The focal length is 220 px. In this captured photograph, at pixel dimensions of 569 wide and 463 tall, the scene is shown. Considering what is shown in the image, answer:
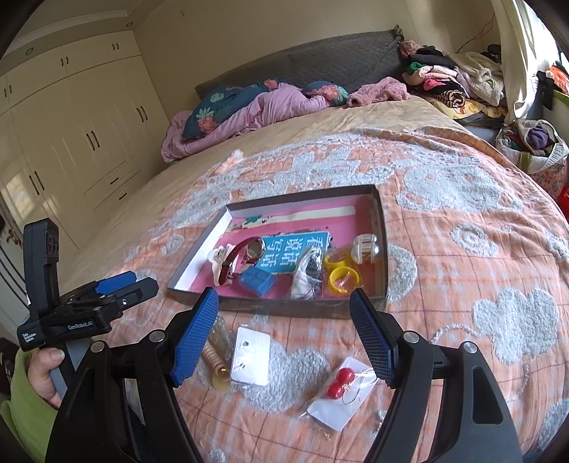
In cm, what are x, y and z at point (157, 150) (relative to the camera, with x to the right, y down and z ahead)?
(-158.5, -101.3, 234.8)

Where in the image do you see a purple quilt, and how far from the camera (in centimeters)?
(249,108), 140.3 centimeters

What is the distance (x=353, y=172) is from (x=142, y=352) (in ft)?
1.677

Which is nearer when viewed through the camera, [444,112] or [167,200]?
[167,200]

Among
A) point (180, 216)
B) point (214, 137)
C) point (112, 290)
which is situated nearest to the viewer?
point (112, 290)

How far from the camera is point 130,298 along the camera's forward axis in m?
0.153

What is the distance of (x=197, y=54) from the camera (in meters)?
1.830

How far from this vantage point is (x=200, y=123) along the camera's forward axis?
1.391 m

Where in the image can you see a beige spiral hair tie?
[215, 356]

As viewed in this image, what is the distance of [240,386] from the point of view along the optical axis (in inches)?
7.88

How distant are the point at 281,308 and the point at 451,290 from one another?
0.198m

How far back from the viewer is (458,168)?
36.8 cm

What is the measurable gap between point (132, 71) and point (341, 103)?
8.689ft

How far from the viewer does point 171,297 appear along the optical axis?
1.112 feet

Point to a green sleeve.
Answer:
(26, 409)

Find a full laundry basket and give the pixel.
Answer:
(537,148)

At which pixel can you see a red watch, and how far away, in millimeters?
[246, 258], 361 millimeters

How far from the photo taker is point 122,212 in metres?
1.037

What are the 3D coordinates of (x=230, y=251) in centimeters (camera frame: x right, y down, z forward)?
(-8.1, 2.9, 32.8)

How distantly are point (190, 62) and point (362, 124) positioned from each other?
7.764ft

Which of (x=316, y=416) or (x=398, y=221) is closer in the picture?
(x=316, y=416)

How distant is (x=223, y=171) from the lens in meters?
0.799

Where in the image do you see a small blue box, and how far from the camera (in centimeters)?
(257, 283), 27.5 centimeters
